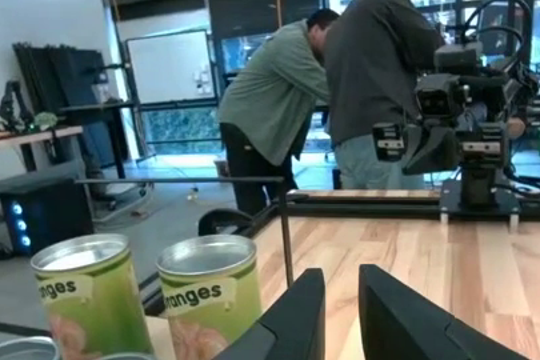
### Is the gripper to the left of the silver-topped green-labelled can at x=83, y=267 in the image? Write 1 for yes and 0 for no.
0

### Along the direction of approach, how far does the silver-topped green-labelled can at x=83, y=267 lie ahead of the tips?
16.4 centimeters

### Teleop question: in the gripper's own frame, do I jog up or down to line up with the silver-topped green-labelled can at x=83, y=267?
down

